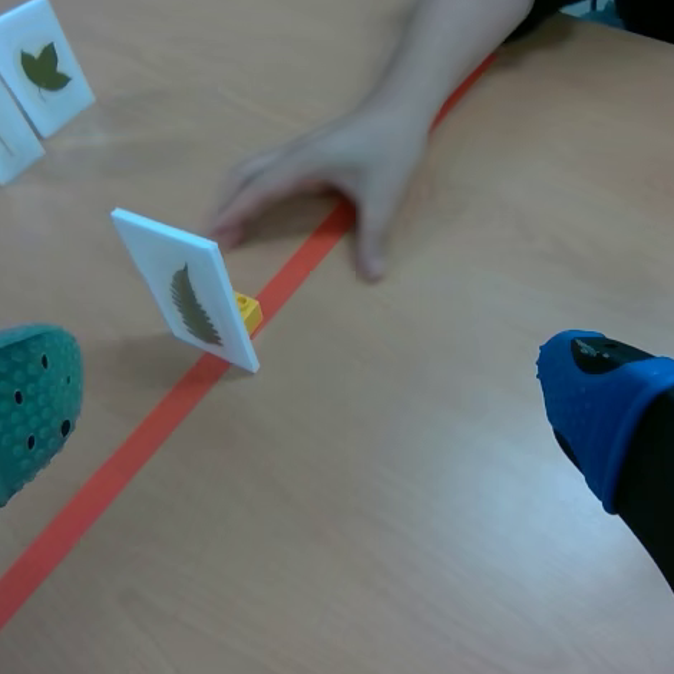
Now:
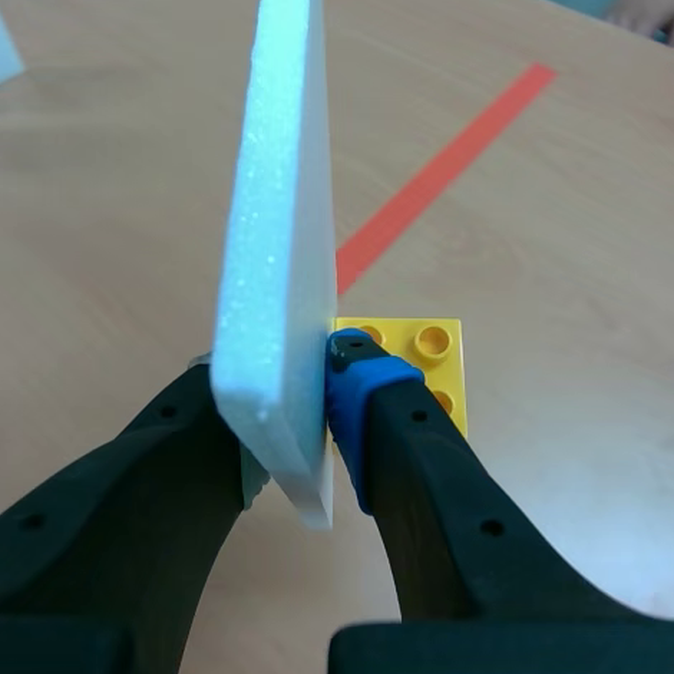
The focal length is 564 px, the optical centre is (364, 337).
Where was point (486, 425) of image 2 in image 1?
[444, 312]
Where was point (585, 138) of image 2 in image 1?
[519, 107]
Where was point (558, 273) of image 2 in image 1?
[495, 209]
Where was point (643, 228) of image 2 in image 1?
[560, 171]
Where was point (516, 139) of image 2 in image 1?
[466, 114]
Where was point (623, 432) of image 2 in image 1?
[538, 310]
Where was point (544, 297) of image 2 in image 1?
[485, 227]
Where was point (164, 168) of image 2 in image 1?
[208, 163]
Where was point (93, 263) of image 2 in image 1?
hidden
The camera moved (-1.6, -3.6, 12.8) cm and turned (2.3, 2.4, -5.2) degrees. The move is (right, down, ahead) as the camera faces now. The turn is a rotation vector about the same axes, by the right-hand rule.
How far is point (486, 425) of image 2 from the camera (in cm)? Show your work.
Match in image 1: (444, 312)
Lens distortion: small
With the camera's turn undone = (444, 312) rotated by (-2.3, -2.4, 5.2) degrees = (421, 341)
Parallax in y = 341 - 425 = -84 px
Pixels from centre = 341 - 337 = 4 px
Depth = (focal length * move down - pixels from centre * move ahead) / parallax = (564 * (-3.6) - 4 * 12.8) / (-84) = (-2030.4 - 51.2) / (-84) = -2081.6 / (-84) = 24.8 cm
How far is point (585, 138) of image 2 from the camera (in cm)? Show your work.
Match in image 1: (519, 107)
Lens distortion: small
With the camera's turn undone = (519, 107) rotated by (-2.3, -2.4, 5.2) degrees = (510, 149)
Parallax in x = 510 - 585 = -75 px
Pixels from centre = 510 - 364 = 146 px
Depth = (focal length * move right - pixels from centre * move ahead) / parallax = (564 * (-1.6) - 146 * 12.8) / (-75) = (-902.4 - 1868.8) / (-75) = -2771.2 / (-75) = 36.9 cm
